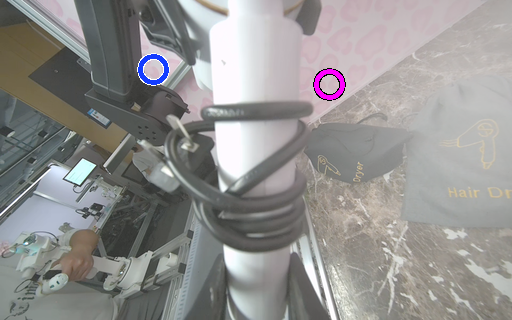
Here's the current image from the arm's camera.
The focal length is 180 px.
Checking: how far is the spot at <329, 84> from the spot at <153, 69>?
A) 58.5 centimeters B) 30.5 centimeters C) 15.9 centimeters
A
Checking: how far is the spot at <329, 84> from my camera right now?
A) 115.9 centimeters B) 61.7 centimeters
B
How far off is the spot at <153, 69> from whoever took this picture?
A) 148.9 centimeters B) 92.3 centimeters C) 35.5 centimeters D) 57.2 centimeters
D
